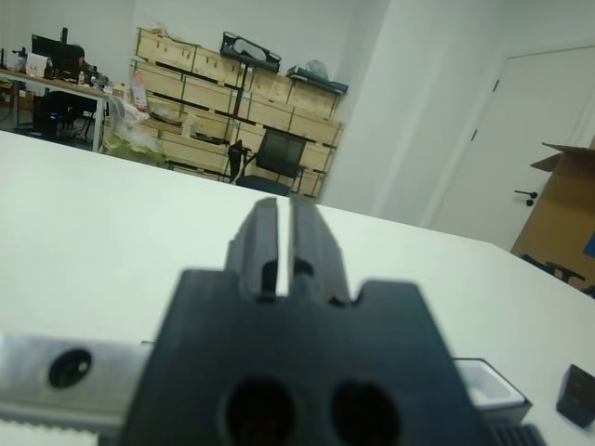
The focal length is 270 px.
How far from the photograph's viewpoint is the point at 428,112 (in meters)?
2.629

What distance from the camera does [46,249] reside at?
249mm

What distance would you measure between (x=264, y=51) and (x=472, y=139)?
7.063 ft

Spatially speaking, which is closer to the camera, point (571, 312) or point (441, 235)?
point (571, 312)

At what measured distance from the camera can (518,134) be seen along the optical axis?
7.084 ft

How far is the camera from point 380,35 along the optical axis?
2421mm

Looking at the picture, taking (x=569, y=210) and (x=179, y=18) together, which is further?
(x=179, y=18)

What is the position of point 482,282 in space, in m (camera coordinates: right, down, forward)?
(0.373, 0.107, 0.505)

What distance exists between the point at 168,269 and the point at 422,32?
10.203 ft

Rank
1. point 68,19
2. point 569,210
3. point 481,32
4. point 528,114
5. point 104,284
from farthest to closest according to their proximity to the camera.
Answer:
point 68,19, point 481,32, point 528,114, point 569,210, point 104,284

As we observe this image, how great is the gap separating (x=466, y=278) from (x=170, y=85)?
291.5 centimetres

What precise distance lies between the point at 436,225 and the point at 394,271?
8.895 feet

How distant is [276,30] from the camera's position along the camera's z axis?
2924 mm

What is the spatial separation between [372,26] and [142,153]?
237.0 cm

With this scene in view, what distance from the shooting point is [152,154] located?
2.306 metres

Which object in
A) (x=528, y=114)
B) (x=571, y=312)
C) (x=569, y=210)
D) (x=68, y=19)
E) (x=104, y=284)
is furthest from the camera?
(x=68, y=19)

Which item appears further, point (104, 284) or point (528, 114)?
point (528, 114)

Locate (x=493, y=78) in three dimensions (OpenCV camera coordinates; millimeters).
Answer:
(1990, -1371, 2537)

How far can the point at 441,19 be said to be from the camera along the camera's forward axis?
2409 millimetres

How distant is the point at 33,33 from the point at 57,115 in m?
1.010

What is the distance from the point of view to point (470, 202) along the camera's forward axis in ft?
8.038

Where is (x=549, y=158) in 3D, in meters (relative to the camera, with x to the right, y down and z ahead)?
(1.812, -0.446, 1.809)

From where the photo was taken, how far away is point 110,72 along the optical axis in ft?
9.899
